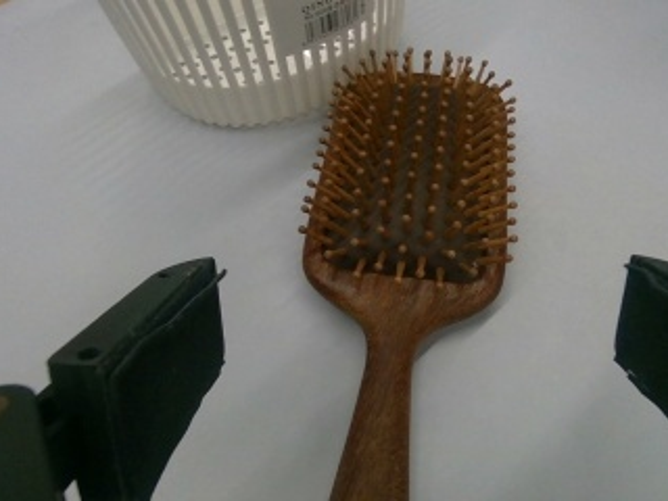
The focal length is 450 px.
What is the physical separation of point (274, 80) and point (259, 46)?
0.061ft

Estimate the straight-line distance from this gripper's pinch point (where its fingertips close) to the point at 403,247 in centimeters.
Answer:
5.1

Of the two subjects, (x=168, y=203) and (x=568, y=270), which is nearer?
(x=568, y=270)

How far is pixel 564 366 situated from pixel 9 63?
1.117 ft

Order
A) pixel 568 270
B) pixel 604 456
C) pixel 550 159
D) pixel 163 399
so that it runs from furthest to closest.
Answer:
1. pixel 550 159
2. pixel 568 270
3. pixel 604 456
4. pixel 163 399

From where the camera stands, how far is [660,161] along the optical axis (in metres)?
0.21

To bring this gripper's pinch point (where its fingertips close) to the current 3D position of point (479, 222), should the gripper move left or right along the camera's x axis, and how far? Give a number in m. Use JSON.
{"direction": "right", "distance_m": 0.038}

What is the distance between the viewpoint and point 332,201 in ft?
0.62

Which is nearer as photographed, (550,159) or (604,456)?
(604,456)

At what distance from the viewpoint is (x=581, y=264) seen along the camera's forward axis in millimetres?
187

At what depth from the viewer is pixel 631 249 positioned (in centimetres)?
18.8

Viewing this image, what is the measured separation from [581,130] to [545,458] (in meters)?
0.16

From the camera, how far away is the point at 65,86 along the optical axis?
0.27 m

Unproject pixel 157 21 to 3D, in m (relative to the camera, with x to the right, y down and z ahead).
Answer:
(-0.071, -0.092, 0.188)

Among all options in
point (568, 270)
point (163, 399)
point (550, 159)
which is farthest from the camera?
point (550, 159)

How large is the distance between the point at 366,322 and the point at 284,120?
0.12 meters

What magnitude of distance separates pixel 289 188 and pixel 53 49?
187mm

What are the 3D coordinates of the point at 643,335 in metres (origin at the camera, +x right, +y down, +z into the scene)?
(0.059, 0.016, 0.082)

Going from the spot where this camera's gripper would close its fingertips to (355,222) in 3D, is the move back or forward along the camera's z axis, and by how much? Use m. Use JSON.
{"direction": "forward", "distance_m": 0.069}

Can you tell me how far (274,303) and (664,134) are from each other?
0.21m

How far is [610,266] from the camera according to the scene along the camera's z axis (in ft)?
0.61

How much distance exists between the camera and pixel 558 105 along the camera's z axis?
0.23 m

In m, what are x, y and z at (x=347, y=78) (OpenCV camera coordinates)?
(0.007, -0.087, 0.228)

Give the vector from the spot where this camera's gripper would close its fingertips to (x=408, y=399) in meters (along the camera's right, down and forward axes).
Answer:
(0.007, 0.045, 0.046)

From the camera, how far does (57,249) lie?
0.709 feet

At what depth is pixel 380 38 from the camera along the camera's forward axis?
0.746 feet

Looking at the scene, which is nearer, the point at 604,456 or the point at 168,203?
the point at 604,456
